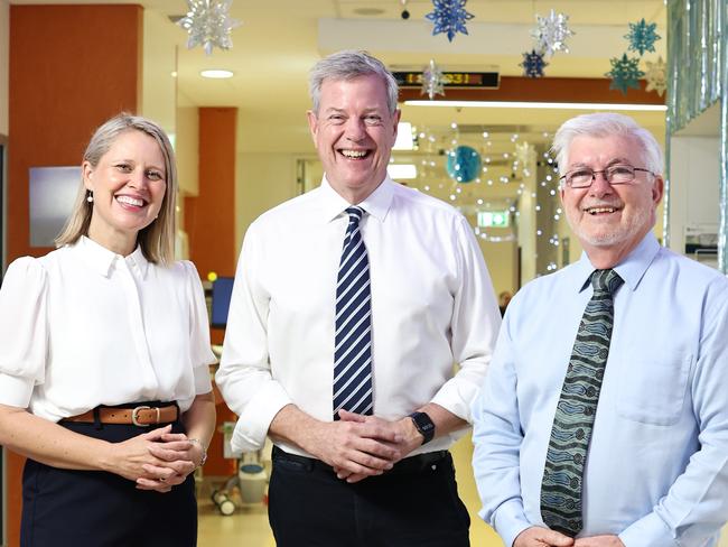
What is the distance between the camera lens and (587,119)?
6.91 ft

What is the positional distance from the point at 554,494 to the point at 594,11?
603 centimetres

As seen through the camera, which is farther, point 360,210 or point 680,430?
point 360,210

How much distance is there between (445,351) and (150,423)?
26.9 inches

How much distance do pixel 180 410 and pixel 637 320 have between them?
3.56 feet

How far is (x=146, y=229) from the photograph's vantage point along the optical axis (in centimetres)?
256

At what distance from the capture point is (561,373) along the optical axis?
82.9 inches

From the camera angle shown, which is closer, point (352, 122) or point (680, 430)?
point (680, 430)

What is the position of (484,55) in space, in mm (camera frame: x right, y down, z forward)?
(886, -1603, 7906)

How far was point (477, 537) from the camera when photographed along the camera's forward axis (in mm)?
6133

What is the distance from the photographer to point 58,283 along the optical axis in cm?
238

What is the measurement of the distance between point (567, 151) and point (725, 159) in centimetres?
311

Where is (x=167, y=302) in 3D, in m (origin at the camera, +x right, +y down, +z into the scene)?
(-0.46, 0.07, 2.52)

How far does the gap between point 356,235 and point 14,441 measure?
88cm

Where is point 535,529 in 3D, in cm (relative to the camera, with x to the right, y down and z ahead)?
(33, 49, 208)

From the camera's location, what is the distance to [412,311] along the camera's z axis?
2449 mm

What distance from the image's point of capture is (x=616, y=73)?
6555 mm

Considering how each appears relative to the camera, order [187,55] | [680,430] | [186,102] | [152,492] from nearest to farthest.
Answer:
[680,430] → [152,492] → [187,55] → [186,102]

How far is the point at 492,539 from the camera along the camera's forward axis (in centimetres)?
609

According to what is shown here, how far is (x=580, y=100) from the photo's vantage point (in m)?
9.54

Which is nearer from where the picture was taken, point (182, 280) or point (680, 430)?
point (680, 430)

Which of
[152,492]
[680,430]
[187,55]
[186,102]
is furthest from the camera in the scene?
[186,102]

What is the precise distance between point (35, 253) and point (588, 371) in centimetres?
531
